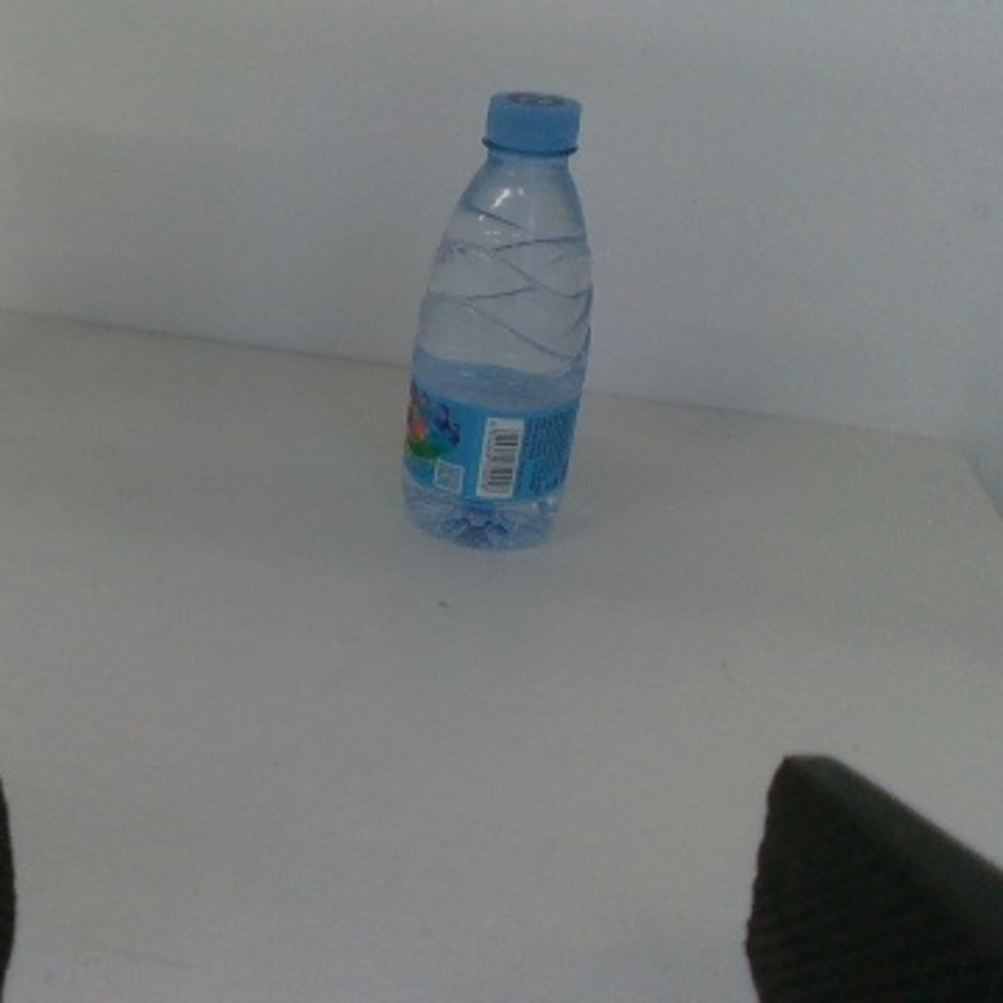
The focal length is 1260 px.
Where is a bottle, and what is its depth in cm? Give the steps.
Pixel: (502, 338)
Endpoints: (468, 545), (543, 95)
Span in pixels = sqrt((543 - 468)**2 + (545 - 95)**2) = 456 px
Physical span ~ 16.8 cm
Depth = focal length * physical span / span in pixels = 1260 * 16.8 / 456 = 46.4 cm
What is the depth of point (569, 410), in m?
0.478
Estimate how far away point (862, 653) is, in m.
0.457
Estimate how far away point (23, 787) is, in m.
0.360
